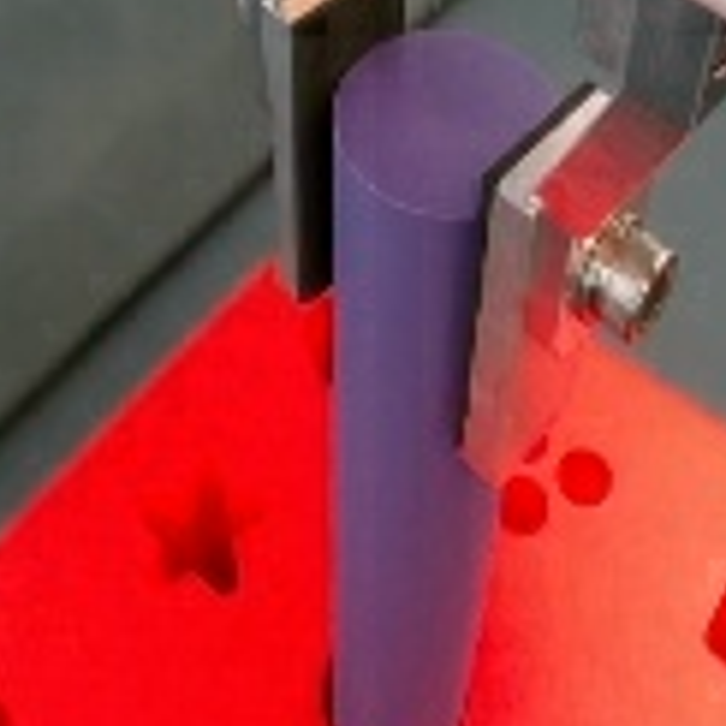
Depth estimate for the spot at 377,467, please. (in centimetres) 15.4
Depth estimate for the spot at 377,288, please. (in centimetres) 13.4
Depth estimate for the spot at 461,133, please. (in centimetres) 13.2
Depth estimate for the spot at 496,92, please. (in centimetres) 13.6
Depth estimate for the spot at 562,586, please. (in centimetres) 24.0
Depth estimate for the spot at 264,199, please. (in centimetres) 41.4
